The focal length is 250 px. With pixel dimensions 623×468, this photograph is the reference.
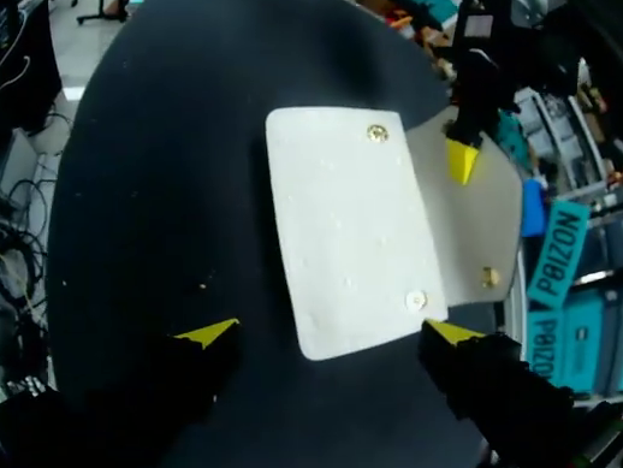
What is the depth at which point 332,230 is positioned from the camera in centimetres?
18.6

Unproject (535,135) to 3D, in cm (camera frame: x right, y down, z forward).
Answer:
(218.4, -96.9, 163.6)

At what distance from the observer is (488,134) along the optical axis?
0.174 metres

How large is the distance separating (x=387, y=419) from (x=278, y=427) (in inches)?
5.82

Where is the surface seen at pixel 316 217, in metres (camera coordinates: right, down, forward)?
(0.004, -0.012, 0.186)

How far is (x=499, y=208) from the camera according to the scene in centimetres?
16.8

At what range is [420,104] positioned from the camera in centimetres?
43.2

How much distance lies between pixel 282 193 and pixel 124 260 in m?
0.135

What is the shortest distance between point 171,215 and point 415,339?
31.2cm

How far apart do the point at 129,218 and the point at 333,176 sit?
6.60 inches

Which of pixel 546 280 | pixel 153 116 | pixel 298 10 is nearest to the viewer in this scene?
pixel 153 116

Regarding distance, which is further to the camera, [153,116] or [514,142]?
[514,142]

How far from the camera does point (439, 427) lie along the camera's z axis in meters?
0.292

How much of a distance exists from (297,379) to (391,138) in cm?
23.6

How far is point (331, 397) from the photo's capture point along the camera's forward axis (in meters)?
0.219

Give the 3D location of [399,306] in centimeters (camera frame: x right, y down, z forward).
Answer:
(6.8, 5.7, 18.5)

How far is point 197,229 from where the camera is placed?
19.3 centimetres

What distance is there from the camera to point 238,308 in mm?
198

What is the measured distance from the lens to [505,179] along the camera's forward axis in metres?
0.160

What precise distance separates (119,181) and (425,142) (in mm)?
284

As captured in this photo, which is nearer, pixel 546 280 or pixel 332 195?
pixel 332 195

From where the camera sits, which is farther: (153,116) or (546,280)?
(546,280)

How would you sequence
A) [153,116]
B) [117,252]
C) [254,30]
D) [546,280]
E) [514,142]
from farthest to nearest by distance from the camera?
[514,142]
[546,280]
[254,30]
[153,116]
[117,252]
